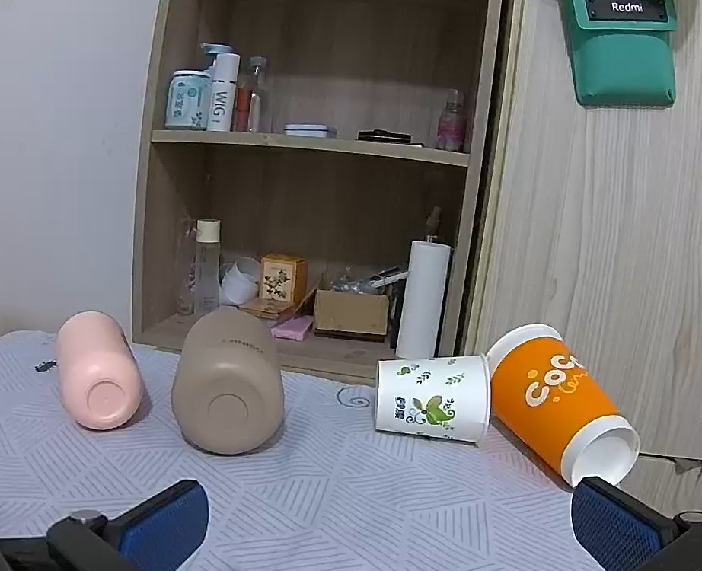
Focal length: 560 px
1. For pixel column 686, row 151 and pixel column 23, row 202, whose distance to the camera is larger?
pixel column 23, row 202
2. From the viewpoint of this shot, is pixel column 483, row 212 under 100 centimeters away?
yes
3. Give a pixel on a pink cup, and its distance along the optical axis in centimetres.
column 98, row 379, 34.8 centimeters
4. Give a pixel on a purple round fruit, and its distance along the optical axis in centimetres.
not in this picture
